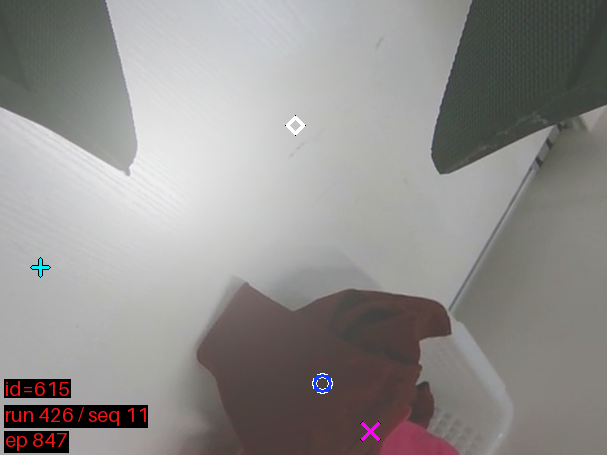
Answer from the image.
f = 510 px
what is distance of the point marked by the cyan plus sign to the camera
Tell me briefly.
The camera is 35.2 cm from the point marked by the cyan plus sign.

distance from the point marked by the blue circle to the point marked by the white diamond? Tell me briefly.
They're about 21.7 cm apart.

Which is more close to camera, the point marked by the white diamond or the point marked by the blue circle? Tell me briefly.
The point marked by the blue circle is closer to the camera.

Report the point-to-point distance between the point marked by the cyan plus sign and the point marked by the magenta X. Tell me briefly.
Estimated: 27.3 cm.

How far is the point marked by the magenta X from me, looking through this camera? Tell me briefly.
That's 39.1 cm.

